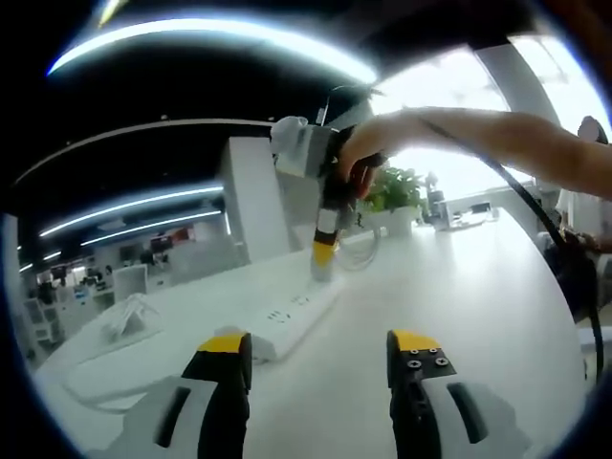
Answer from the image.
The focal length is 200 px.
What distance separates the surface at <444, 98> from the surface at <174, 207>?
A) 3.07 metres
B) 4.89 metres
B)
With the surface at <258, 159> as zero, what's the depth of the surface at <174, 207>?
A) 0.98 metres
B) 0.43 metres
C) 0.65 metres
A)
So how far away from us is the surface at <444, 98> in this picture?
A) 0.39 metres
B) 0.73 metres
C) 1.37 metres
C)
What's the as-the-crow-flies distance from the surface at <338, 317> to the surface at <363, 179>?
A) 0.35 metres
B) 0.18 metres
B)
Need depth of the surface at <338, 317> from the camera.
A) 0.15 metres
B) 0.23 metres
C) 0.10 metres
B)
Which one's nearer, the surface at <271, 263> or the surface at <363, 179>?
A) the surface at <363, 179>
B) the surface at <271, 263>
A)
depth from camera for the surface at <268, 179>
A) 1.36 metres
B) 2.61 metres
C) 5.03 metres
B)
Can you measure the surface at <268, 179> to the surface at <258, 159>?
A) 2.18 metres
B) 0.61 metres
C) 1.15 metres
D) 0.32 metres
D)
